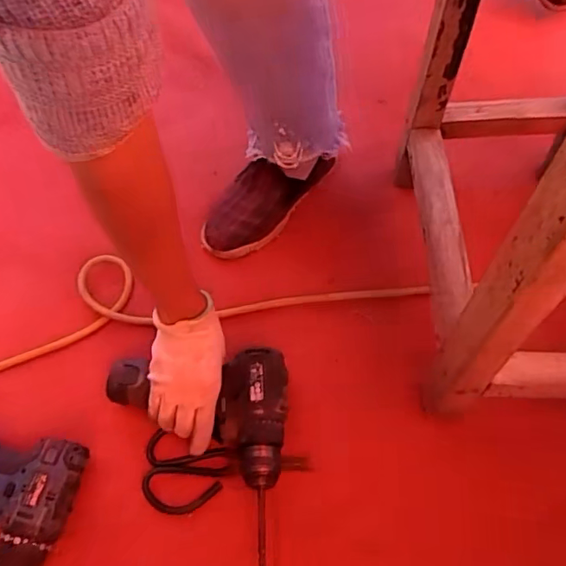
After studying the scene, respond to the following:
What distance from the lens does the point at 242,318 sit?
2.054 feet

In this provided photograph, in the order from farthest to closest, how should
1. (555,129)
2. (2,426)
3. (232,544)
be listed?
(555,129) → (2,426) → (232,544)

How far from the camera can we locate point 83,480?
54.0 cm

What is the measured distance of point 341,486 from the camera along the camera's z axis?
1.751 feet

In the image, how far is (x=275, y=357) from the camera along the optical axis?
1.819ft

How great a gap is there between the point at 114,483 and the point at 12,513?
9.9 centimetres

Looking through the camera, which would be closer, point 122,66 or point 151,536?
point 122,66

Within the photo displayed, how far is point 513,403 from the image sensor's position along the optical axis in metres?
0.581

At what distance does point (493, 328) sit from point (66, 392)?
47.0cm

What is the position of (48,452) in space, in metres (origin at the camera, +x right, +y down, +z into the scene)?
(-0.236, 0.171, 0.516)

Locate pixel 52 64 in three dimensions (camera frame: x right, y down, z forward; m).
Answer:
(-0.111, -0.105, 0.246)

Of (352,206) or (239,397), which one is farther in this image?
(352,206)

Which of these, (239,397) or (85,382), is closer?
(239,397)

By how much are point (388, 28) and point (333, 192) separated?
0.633 metres

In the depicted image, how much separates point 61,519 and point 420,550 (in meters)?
0.352

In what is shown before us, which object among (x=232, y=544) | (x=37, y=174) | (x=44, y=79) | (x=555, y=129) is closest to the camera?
(x=44, y=79)

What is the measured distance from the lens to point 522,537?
0.527 m

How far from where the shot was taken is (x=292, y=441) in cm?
55.9

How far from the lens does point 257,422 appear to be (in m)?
0.523

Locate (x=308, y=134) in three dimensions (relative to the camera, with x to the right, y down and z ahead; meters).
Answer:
(0.028, -0.170, 0.598)

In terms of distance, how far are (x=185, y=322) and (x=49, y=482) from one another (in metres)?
0.213

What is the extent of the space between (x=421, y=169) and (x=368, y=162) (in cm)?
17.7

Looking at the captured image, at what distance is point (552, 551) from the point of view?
20.52 inches
